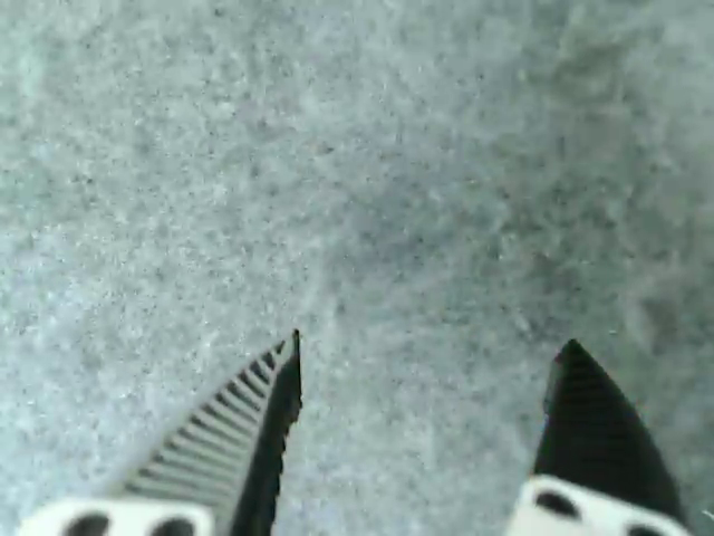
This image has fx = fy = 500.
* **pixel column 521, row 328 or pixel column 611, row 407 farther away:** pixel column 521, row 328
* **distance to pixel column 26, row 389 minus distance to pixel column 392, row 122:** 2.8 cm
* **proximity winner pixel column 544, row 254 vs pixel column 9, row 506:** pixel column 544, row 254
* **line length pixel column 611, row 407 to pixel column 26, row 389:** 18.8 cm
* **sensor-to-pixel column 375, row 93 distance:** 15.3 cm
